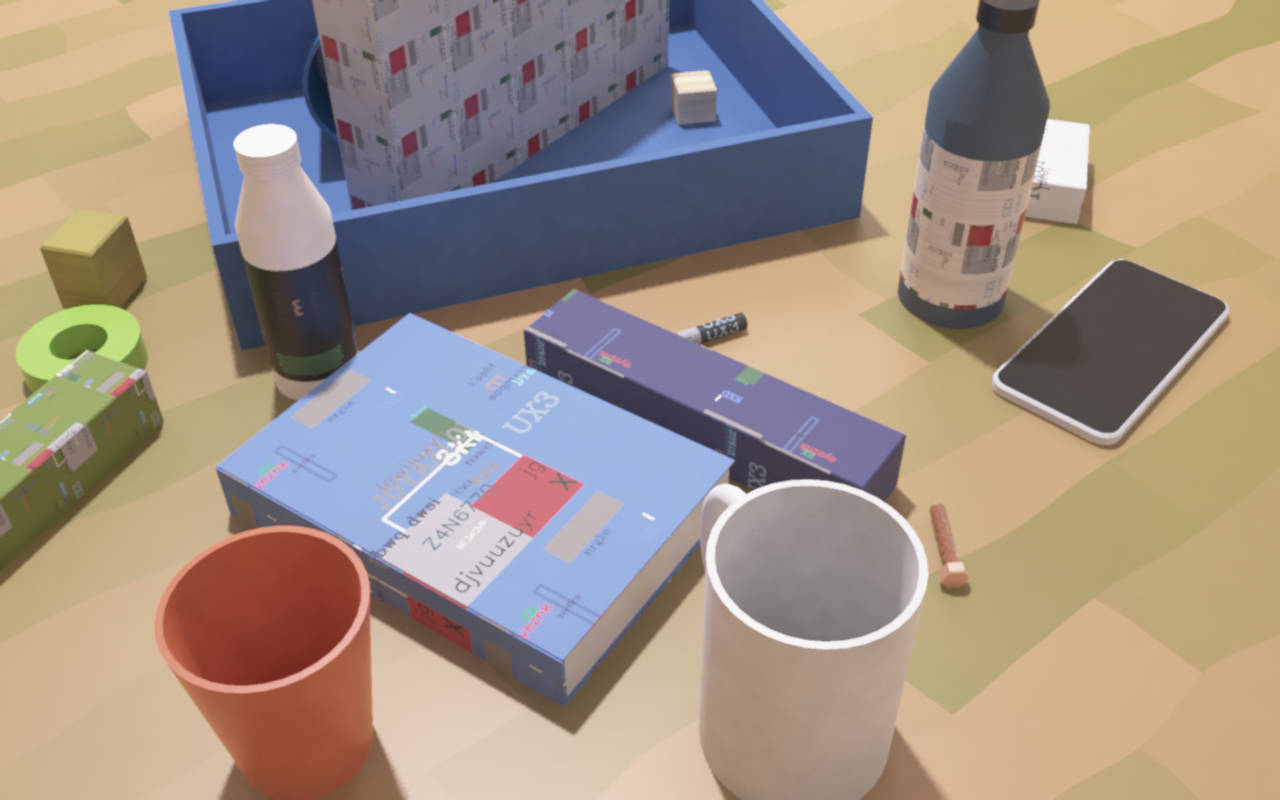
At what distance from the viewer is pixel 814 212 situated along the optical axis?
2.746 ft

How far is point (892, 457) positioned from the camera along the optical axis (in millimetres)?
643

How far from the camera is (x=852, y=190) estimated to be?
0.836 metres

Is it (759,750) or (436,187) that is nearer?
(759,750)

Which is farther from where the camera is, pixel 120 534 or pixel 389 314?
pixel 389 314

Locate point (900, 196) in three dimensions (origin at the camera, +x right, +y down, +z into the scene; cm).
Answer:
(17.5, -13.7, 87.2)

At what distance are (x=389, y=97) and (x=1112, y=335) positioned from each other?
444 mm

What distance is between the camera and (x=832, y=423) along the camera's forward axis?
65.4 centimetres

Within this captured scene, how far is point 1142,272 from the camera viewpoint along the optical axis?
795mm

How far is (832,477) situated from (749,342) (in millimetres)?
152

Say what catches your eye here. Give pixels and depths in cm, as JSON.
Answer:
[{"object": "bolt", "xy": [947, 550], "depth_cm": 62.9}, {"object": "mug", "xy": [807, 590], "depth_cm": 56.0}]

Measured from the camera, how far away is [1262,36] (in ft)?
3.405

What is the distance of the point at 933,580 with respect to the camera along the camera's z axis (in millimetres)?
627

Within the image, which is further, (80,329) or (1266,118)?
(1266,118)

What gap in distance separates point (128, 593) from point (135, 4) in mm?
655

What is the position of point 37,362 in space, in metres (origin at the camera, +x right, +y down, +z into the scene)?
(-0.334, -0.021, 0.720)

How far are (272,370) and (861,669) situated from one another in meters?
0.401

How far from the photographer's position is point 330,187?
0.878 meters
